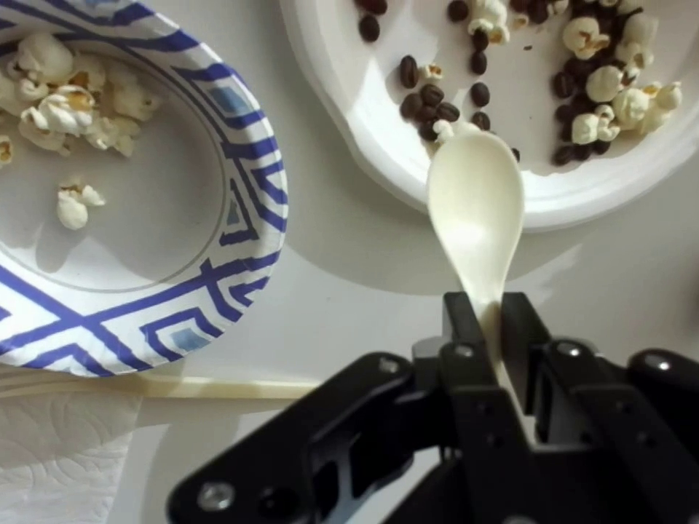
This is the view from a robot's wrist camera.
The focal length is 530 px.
How far off is point (622, 305) from whoever took this picture? I need it in centimetres. 30
How far off is point (95, 296) from whoever took this picture? I need it in centimetres. 25
How far off is point (19, 239) from whoever took this picture? I need it in centimetres. 24
How far off is point (660, 175) from whoever took this picture? I need it in centimetres. 25
How far off is point (121, 198) from whoever took this picture? I need it in centimetres. 24
How far off is point (501, 455) from whoever took this picture? I need it in centimetres. 8
Under 50 centimeters from the camera, point (636, 330)? Return a boolean. True
